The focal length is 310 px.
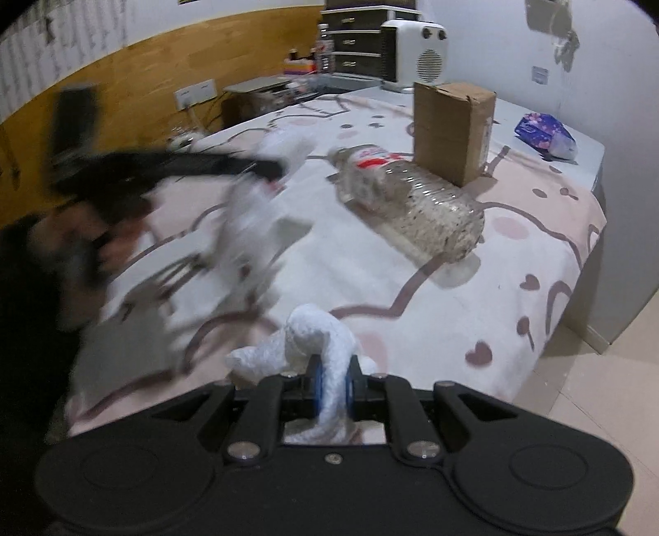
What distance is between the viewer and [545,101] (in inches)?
26.84

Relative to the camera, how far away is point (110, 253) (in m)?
0.188

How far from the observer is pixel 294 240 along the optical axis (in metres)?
0.322

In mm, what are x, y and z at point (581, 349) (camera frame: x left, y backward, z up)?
(-1034, -969, -263)

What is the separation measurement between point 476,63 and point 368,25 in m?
0.401

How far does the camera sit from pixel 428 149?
38.0 cm

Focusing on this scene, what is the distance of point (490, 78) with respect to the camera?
78.2 centimetres

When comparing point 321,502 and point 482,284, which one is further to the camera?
point 482,284

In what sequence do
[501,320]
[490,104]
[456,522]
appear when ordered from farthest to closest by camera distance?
[490,104] → [501,320] → [456,522]

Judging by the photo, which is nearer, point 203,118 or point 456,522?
point 456,522

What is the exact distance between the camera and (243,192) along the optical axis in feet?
0.649

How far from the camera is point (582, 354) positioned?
37.50 inches

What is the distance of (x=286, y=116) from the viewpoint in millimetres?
633

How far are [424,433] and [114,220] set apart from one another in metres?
0.228

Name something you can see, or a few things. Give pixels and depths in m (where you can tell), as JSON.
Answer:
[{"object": "twisted white tissue", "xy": [313, 338]}, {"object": "bear-print cover", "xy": [515, 289], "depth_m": 0.254}]

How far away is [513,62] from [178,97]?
124.2 centimetres

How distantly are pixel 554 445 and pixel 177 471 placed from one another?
7.8cm

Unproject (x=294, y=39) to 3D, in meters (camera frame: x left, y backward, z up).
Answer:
(0.196, -1.074, 1.147)
